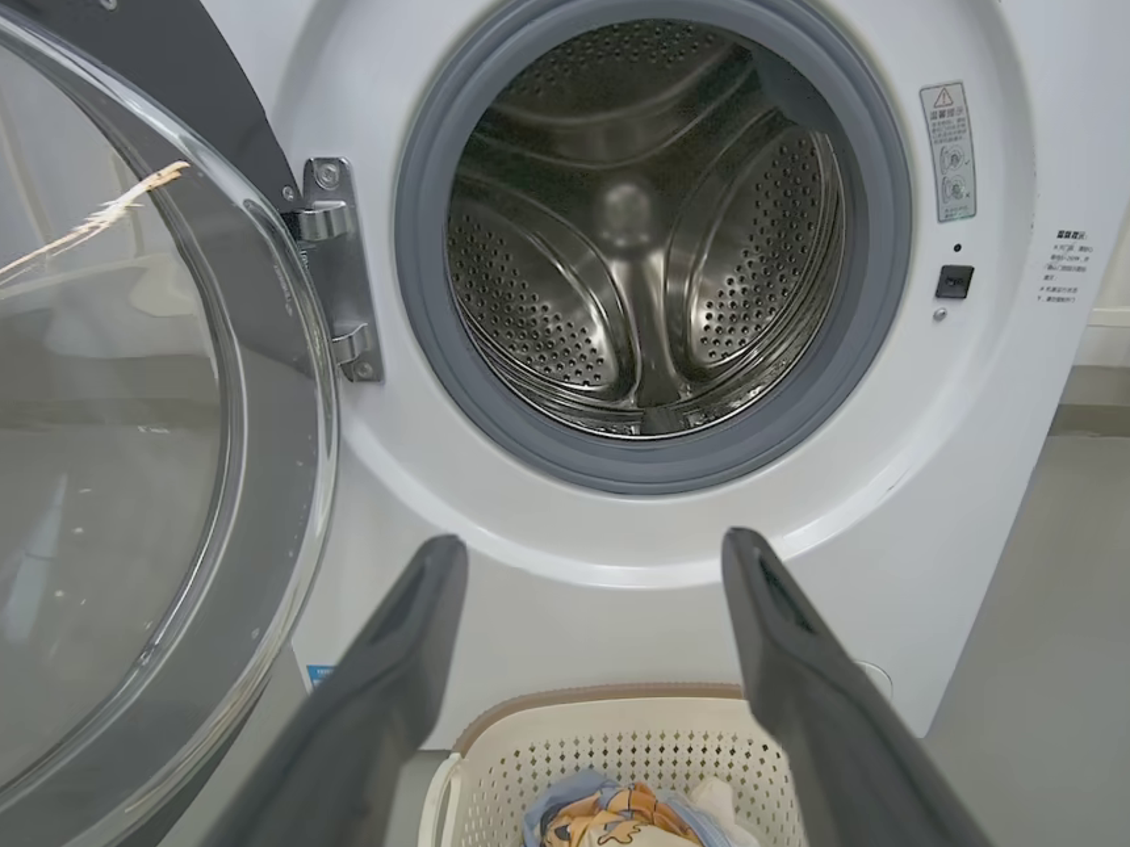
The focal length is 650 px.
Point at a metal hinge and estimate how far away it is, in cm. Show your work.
Position in the image: (330, 233)
Endpoints: (315, 157), (354, 381)
Size in the image = sqrt((354 - 315)^2 + (381 - 157)^2) = 227 px
Actual size: about 13.5 cm
Depth = focal length * actual size / size in the image = 650 * 13.5 / 227 = 38.7 cm
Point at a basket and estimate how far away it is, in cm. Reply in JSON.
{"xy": [681, 738], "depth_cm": 52.4}
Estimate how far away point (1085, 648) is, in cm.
74.1
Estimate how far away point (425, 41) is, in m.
0.337
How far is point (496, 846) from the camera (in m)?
0.472
